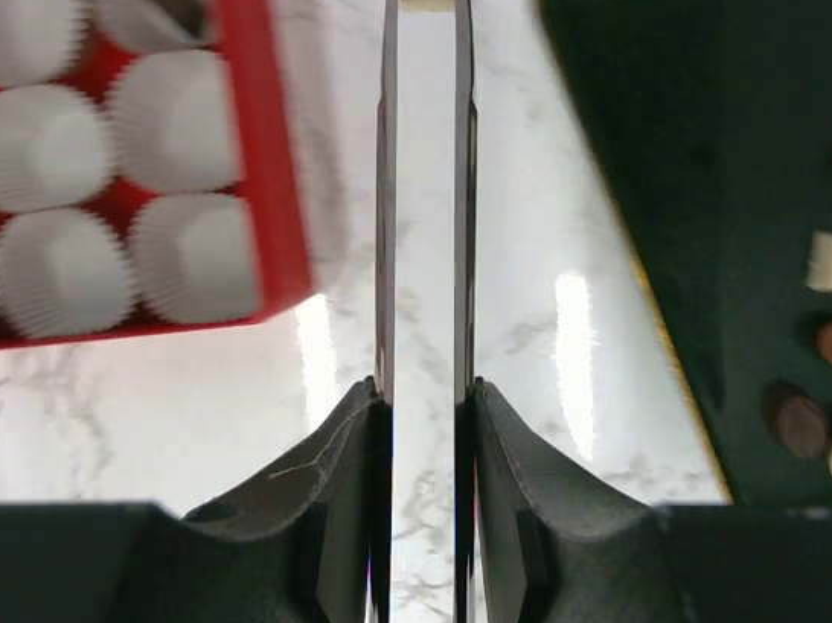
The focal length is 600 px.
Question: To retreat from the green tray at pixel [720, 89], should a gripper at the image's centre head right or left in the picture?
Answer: left

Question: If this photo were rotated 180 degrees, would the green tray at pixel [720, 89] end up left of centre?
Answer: yes

